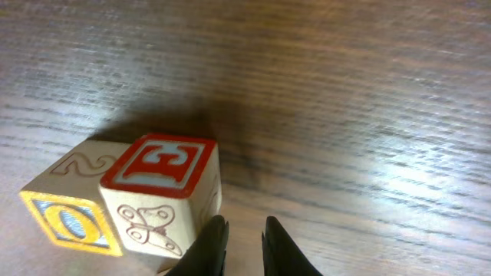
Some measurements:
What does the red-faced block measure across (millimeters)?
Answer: 42 mm
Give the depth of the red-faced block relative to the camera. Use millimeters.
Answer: 74 mm
